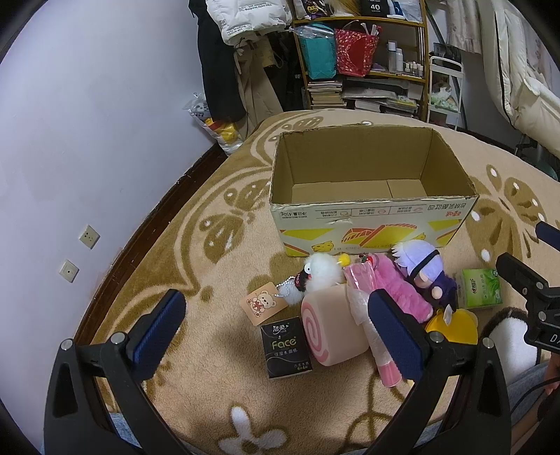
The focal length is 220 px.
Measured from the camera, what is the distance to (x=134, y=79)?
69.1 centimetres

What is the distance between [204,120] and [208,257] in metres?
1.00

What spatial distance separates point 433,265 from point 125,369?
0.863 feet

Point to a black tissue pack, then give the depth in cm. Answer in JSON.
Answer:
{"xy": [285, 346], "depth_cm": 20.6}

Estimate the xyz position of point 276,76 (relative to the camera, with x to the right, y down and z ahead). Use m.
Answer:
(-0.002, -0.863, 1.002)

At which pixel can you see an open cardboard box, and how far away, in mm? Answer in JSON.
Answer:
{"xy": [367, 175], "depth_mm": 338}

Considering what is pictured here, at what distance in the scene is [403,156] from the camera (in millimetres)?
293

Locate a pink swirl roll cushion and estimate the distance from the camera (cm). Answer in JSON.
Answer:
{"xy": [332, 323], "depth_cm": 18.2}

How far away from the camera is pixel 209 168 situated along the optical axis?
1.33 m

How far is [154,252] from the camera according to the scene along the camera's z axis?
1.228 feet

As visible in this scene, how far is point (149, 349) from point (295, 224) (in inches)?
7.36

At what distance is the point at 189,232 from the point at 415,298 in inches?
14.77

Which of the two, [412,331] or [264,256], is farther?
[264,256]

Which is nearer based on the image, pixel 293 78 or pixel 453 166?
pixel 453 166

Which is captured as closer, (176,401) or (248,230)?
(176,401)

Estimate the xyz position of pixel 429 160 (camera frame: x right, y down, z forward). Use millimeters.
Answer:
(248, -111, 275)

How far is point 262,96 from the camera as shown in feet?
3.41

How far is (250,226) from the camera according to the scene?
1.132ft

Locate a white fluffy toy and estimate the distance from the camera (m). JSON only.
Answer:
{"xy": [320, 276], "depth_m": 0.228}

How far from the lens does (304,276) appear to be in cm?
24.7

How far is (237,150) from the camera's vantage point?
54.8 cm
